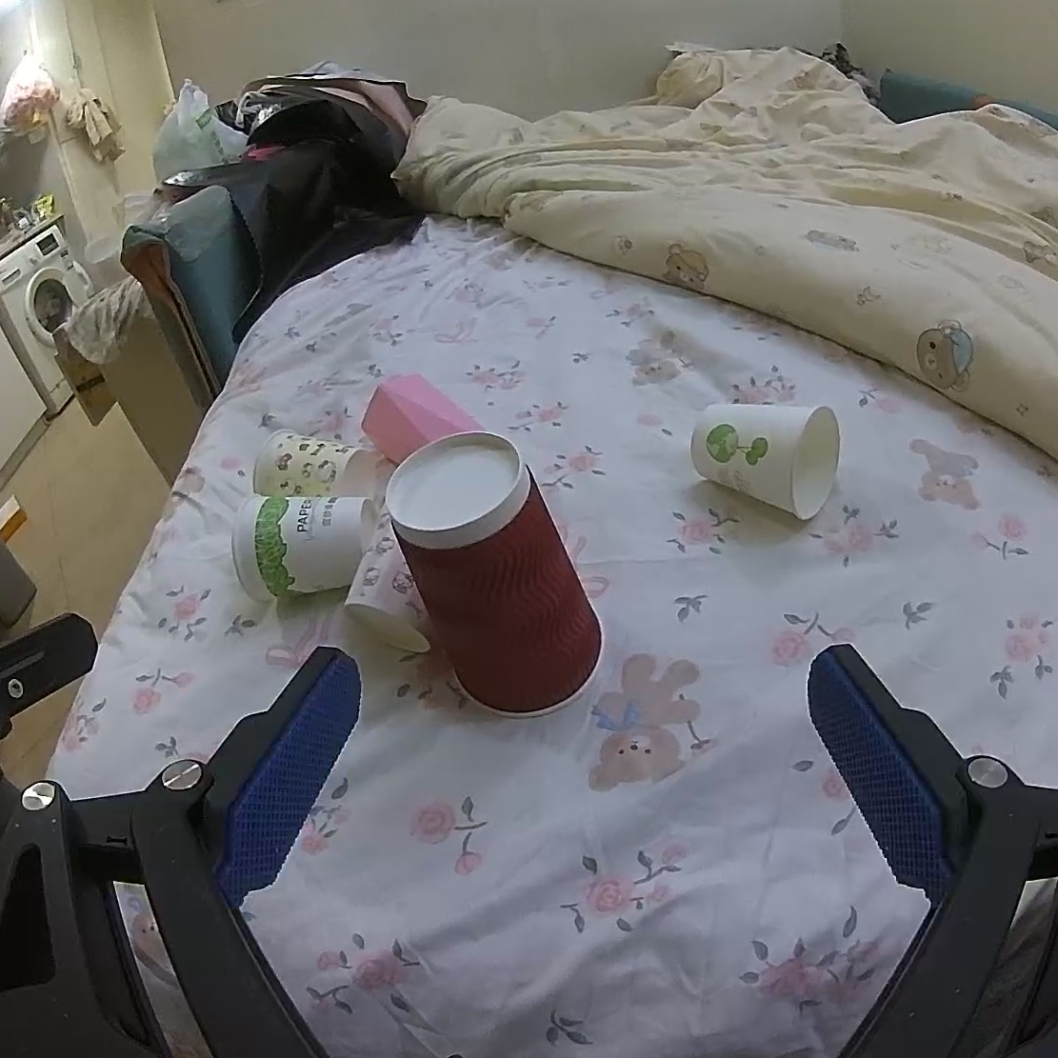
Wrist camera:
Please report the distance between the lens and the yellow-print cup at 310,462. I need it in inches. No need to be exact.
Approximately 14 inches.

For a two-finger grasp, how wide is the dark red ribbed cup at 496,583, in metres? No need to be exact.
Approximately 0.07 metres.

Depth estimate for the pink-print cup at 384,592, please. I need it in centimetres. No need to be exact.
Approximately 28 centimetres.

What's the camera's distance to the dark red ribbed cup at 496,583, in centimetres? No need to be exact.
Approximately 23 centimetres.

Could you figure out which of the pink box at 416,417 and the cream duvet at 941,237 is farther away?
The cream duvet.

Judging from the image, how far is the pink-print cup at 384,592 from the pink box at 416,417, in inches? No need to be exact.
Approximately 6 inches.

